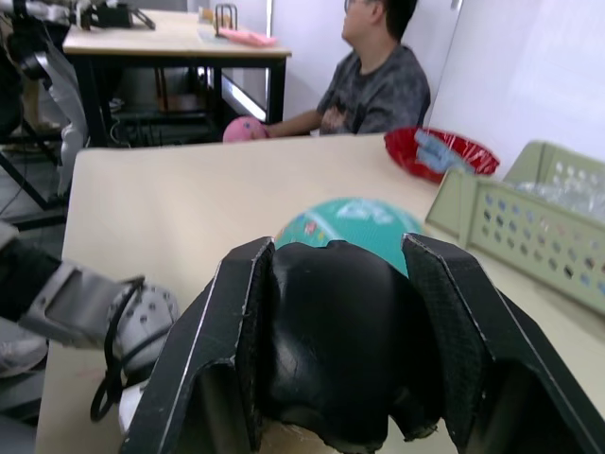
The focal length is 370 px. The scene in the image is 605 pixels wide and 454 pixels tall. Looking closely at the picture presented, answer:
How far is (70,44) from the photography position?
3.881ft

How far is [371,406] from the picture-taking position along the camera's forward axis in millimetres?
64

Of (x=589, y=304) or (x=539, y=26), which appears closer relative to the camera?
(x=589, y=304)

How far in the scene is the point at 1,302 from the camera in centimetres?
28.3

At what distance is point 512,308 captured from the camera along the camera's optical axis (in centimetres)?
6.3

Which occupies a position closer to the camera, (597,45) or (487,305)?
(487,305)

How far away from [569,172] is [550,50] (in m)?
0.288

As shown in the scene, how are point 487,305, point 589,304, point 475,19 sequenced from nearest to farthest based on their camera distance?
point 487,305, point 589,304, point 475,19

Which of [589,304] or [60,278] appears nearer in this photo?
[60,278]

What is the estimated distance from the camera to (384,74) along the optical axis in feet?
3.664

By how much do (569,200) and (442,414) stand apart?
614mm

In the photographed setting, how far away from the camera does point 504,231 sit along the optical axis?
1.613 ft

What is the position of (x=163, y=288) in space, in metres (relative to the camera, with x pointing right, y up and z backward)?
(-0.118, -0.055, -0.312)

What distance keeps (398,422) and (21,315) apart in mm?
327

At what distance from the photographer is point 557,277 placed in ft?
1.495

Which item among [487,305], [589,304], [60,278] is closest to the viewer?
[487,305]

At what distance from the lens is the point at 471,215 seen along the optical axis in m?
0.516

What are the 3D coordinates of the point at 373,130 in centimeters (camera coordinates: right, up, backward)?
(21.1, 27.5, -108.6)

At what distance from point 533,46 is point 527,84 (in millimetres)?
73

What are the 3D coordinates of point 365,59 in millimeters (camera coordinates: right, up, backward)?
(203, 530, -1177)

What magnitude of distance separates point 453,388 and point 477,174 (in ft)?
2.360

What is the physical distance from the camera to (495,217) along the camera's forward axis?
0.495 m

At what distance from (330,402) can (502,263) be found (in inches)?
20.81
